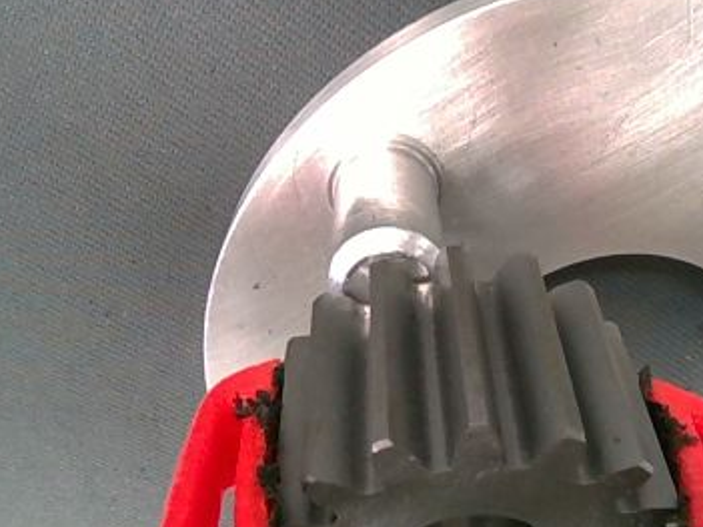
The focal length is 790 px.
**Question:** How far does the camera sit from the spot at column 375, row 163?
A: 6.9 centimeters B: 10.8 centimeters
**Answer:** B

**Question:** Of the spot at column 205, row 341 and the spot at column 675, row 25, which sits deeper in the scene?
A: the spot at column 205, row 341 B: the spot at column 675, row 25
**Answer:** A

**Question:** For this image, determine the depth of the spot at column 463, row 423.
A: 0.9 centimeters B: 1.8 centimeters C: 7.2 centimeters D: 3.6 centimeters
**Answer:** C

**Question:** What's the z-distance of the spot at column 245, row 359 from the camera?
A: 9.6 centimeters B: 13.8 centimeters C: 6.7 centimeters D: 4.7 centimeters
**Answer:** B

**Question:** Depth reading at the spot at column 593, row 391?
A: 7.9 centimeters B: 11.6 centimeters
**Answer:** A

